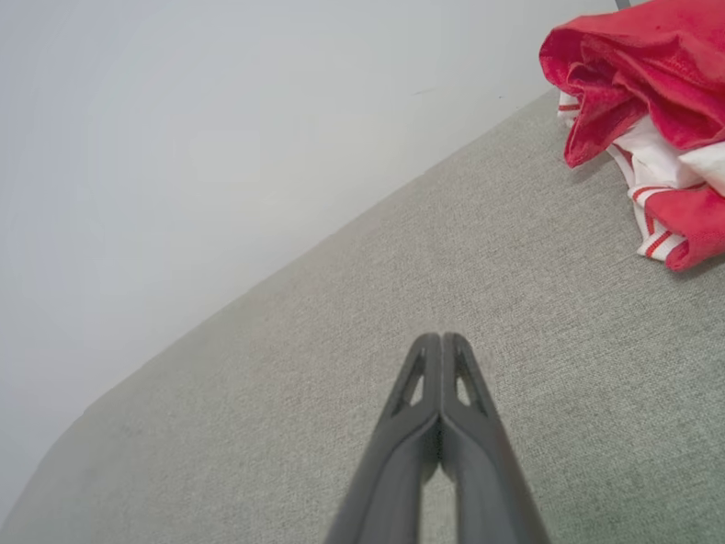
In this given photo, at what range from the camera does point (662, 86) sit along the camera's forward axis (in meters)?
0.182

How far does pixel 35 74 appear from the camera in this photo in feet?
1.860

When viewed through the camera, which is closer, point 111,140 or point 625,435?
point 625,435

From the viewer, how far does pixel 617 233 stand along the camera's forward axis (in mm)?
201

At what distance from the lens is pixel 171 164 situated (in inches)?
25.23

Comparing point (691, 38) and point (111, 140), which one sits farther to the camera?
point (111, 140)

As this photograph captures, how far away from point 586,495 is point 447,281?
14.0 centimetres

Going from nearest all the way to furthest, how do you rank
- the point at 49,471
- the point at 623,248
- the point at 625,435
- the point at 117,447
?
the point at 625,435, the point at 623,248, the point at 117,447, the point at 49,471

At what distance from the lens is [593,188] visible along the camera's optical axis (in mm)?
232

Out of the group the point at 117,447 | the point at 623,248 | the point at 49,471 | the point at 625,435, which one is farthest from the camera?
the point at 49,471

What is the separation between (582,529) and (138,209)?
674mm

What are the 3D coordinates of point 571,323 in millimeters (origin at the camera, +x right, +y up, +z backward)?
(91, -23, -187)

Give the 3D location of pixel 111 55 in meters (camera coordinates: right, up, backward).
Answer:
(-0.285, 0.248, -0.556)

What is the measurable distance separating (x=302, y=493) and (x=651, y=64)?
0.264 meters

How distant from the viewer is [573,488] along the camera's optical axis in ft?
0.482

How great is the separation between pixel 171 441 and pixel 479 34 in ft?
1.762

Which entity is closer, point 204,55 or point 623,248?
point 623,248

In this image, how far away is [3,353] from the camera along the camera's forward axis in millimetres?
734

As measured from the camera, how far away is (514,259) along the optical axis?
0.235m

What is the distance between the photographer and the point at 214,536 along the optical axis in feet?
0.847

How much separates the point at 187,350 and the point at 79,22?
0.380 meters

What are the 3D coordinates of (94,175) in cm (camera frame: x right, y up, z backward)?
(-34.8, 12.6, -64.6)

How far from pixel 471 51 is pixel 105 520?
0.595m
